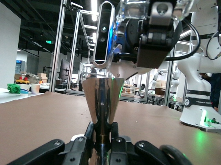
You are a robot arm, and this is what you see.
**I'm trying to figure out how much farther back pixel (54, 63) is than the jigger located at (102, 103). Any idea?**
Approx. 1.144 meters

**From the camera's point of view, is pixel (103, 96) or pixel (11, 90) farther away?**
Pixel (11, 90)

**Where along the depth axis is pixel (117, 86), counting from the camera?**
Approx. 0.125 meters

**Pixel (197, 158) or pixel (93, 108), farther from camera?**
Pixel (197, 158)

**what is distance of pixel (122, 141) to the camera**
Approx. 0.117 meters

